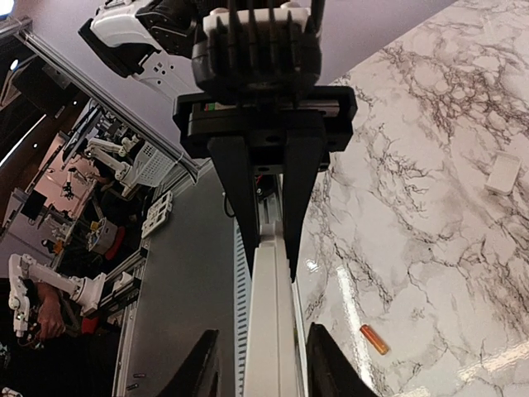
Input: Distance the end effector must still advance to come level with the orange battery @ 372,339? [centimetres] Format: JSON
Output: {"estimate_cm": 11.2}
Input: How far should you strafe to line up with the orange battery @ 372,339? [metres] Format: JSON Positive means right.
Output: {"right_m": 0.125}
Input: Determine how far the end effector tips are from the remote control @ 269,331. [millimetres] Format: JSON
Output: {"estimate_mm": 12}
